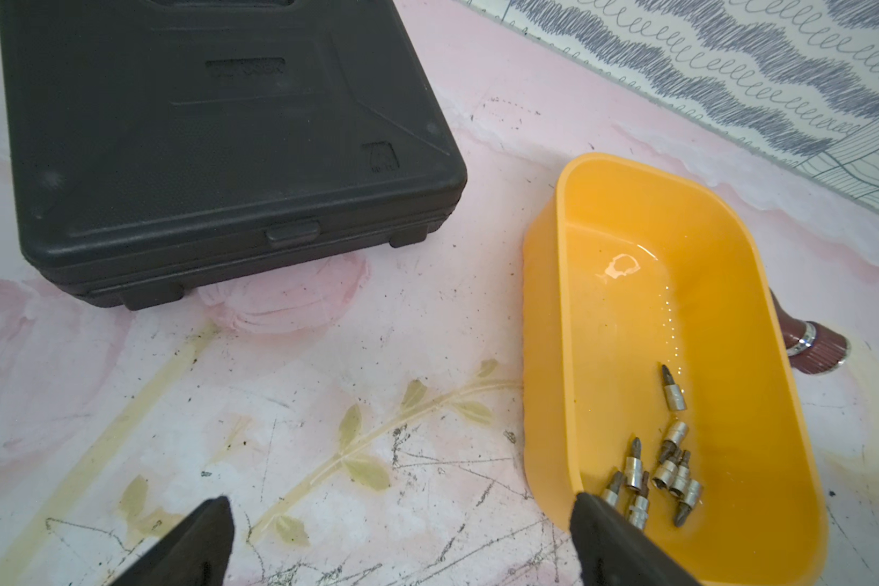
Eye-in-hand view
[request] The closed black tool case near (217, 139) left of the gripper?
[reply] Yep.
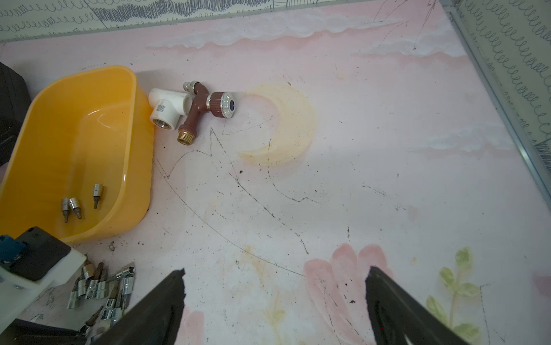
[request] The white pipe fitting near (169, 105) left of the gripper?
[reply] Yep.
